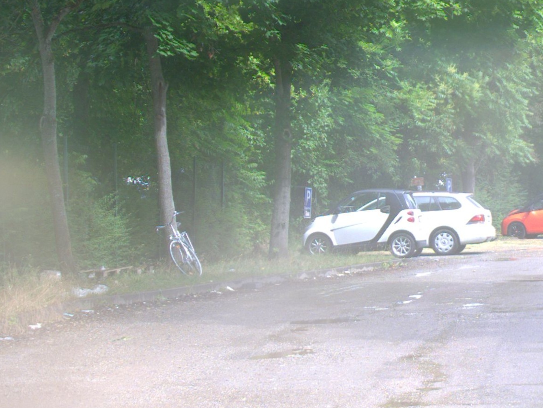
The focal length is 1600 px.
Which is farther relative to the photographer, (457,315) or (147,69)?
(147,69)

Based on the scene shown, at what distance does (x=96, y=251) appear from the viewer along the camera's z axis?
2358cm

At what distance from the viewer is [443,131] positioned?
4427 centimetres

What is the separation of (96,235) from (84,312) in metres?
5.16

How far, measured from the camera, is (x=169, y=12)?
23.4 metres

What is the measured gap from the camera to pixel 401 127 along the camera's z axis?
134ft

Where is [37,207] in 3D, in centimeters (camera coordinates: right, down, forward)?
(-301, 5, 2070)

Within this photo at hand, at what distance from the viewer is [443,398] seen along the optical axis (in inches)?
461

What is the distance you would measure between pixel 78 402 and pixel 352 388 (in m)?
2.12

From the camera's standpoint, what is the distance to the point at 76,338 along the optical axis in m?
16.0

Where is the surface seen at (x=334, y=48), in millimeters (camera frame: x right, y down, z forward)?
(1014, -2461, 25530)

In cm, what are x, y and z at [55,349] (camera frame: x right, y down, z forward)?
(-201, 135, 1498)

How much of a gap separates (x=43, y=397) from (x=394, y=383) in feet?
9.00

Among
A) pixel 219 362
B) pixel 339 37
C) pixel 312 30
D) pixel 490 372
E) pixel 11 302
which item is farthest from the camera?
pixel 312 30

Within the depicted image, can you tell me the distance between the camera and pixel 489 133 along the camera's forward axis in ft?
155

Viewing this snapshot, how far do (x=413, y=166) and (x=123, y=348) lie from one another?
31.3 m

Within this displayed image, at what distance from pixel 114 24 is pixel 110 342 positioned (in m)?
12.5

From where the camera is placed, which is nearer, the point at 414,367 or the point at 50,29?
the point at 414,367

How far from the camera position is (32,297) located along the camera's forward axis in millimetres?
17636

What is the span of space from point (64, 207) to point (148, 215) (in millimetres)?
4567

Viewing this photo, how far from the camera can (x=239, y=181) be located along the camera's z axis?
114 ft

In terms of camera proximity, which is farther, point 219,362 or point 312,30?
point 312,30

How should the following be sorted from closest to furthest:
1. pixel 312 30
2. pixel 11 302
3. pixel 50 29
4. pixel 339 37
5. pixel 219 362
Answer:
pixel 219 362
pixel 11 302
pixel 50 29
pixel 339 37
pixel 312 30
